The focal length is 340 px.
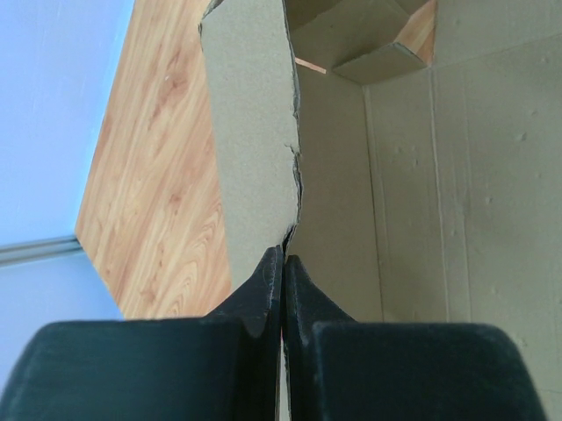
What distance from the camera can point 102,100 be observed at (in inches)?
23.37

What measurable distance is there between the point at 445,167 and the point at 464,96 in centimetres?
5.5

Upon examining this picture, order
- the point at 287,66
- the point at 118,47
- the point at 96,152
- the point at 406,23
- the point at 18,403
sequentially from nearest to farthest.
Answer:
the point at 18,403, the point at 287,66, the point at 406,23, the point at 118,47, the point at 96,152

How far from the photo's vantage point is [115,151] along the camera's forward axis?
58.9 centimetres

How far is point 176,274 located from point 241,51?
0.420 meters

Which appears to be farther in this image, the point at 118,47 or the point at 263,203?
the point at 118,47

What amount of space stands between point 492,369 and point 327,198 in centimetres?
23.4

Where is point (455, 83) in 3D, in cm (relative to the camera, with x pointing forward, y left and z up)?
(26.2, -13.0, 10.0)

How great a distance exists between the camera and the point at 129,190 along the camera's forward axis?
0.574 meters

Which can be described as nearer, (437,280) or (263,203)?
(263,203)

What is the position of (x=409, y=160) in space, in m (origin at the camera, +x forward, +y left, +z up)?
(0.292, -0.105, 0.046)

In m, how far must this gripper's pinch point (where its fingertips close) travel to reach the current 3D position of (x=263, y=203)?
0.027

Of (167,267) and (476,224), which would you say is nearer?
(476,224)

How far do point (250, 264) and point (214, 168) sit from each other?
29.6 cm

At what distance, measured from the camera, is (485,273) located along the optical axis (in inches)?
10.53

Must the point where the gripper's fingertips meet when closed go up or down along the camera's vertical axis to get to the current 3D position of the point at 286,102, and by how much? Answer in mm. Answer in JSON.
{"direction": "up", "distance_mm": 66}

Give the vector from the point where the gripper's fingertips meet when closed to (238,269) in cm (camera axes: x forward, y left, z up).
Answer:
(2.7, 2.4, -1.0)

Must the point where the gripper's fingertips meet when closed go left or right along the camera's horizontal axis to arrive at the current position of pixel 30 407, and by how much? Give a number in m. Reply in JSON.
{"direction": "left", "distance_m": 0.021}

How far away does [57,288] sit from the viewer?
67.3 centimetres

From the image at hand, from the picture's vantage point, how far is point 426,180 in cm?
28.7

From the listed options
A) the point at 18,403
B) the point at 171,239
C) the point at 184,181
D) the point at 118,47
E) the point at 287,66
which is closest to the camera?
the point at 18,403

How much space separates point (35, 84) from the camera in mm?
516

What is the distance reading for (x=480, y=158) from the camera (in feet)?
0.854

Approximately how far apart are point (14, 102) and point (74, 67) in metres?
0.101

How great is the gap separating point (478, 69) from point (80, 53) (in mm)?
558

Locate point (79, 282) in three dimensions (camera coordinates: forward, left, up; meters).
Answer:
(0.703, 0.429, -0.143)

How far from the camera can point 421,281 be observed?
11.83 inches
